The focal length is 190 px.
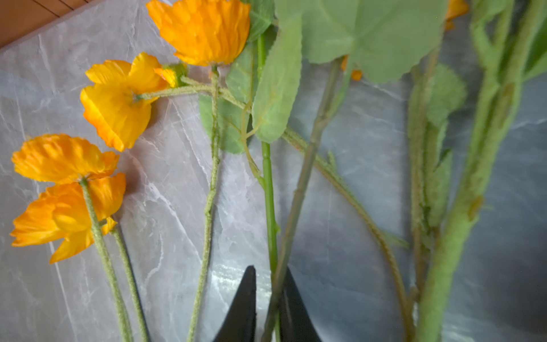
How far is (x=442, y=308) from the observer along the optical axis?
70 mm

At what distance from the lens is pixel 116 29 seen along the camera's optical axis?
203 millimetres

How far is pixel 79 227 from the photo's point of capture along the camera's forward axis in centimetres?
12.5

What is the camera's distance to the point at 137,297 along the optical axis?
0.463 ft

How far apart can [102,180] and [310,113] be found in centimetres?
14.4

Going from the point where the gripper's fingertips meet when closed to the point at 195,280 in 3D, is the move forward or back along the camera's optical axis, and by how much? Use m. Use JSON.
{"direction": "forward", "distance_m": 0.032}

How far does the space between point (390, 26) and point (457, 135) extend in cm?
5.7

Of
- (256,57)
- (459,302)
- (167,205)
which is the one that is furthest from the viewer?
(167,205)

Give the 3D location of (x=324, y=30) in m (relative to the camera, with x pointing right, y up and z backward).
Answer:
(0.023, 0.049, -0.075)

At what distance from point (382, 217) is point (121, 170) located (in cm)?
19.9

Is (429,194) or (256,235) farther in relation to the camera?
(256,235)

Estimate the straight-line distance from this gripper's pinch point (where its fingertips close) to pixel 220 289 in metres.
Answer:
0.043

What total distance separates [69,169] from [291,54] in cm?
14.0

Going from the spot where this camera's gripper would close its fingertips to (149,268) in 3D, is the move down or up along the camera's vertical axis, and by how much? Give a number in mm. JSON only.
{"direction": "down", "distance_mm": 21}

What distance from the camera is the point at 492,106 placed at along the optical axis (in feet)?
0.241

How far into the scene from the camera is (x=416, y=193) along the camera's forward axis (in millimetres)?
87

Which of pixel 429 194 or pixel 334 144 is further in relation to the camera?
pixel 334 144

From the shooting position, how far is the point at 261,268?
112 millimetres

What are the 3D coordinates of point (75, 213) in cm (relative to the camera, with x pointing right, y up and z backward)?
(-12.2, -2.9, -12.3)

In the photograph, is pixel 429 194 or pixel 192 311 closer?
pixel 429 194

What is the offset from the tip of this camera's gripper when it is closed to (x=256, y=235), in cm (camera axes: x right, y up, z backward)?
(-0.5, 1.1, -2.2)

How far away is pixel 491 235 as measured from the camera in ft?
0.262

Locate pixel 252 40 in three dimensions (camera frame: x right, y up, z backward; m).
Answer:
(-0.008, 0.066, -0.109)

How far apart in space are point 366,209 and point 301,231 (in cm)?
3.5

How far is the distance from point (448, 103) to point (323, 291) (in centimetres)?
10.0

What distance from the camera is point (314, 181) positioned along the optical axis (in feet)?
0.356

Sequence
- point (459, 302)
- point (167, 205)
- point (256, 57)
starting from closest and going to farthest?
1. point (459, 302)
2. point (256, 57)
3. point (167, 205)
